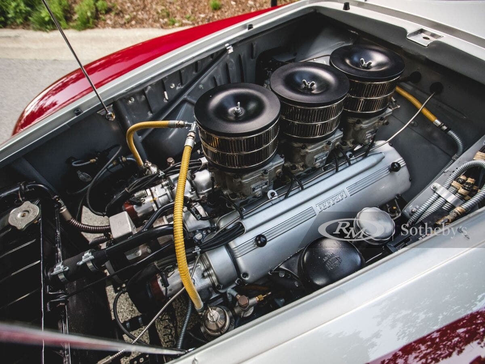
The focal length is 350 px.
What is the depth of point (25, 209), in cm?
71.5
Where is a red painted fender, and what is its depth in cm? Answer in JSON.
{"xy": [114, 70], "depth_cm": 103.1}
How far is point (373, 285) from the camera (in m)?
0.571
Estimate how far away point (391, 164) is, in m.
0.958
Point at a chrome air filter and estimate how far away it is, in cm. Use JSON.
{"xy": [238, 125], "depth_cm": 66.3}
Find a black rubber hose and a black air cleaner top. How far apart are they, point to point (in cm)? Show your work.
Black rubber hose: at (120, 271), depth ≈ 73.2 cm
Black air cleaner top: at (237, 109), depth ≈ 68.8 cm
Gap in the image plane ≈ 41.0 cm
Depth gap = 73.2 - 68.8 = 4.4 cm
Straight-line distance = √(gap in the image plane² + depth gap²) = √(41.0² + 4.4²) = 41.2 cm
